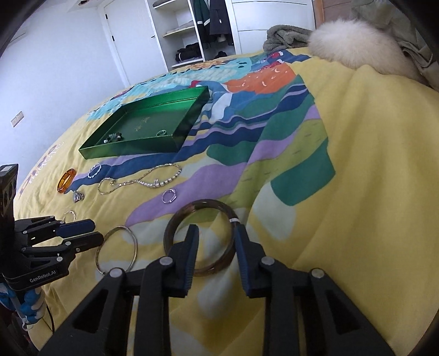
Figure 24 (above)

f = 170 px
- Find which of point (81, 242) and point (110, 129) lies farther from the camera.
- Point (110, 129).
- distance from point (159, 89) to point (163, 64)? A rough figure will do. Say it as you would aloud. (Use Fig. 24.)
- Seventy-three inches.
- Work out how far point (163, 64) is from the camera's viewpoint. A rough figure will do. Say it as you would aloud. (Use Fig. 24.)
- Seventy inches.
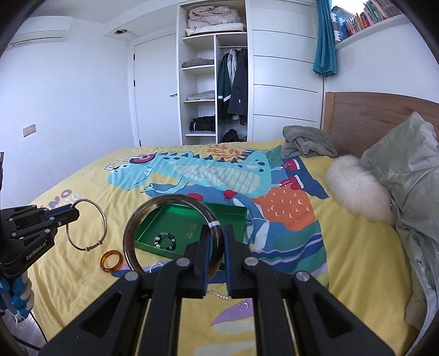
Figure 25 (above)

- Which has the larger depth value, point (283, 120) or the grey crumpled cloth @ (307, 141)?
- Point (283, 120).
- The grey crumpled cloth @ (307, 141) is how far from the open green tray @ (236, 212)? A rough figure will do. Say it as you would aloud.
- Twenty-two inches.
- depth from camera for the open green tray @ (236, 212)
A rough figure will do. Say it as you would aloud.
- Twenty-one inches.
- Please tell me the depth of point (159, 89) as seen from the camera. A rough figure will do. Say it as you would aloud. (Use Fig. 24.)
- Twenty-two inches.
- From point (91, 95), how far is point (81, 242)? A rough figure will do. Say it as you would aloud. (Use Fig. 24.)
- Ninety-six inches.
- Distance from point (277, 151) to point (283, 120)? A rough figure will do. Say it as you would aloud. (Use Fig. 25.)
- Twenty-five inches.
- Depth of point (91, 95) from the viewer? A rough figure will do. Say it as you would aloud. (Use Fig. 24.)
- Sixty-one inches.
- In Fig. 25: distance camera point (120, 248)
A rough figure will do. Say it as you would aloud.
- Sixteen inches.
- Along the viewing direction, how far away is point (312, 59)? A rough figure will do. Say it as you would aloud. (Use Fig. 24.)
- Nine inches.
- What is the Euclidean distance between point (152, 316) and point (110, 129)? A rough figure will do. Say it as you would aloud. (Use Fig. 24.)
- Twenty inches.
